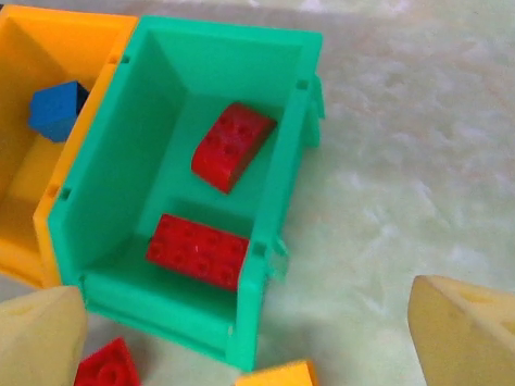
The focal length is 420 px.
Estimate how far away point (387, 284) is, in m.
0.246
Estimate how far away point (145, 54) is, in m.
0.270
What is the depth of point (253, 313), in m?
0.198
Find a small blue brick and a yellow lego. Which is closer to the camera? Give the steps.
Small blue brick: at (57, 104), depth ≈ 32.0 cm
Yellow lego: at (293, 378), depth ≈ 21.1 cm
Depths: 21.1 < 32.0
Closer: yellow lego
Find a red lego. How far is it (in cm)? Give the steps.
Location: (240, 129)
Edge pixels: (205, 180), (255, 110)
Size in the image = √((255 − 205)² + (180 − 110)²) = 86 px
True size ≈ 5.9 cm
Depth = focal length × true size / size in the image = 420 × 5.9 / 86 = 28.8 cm
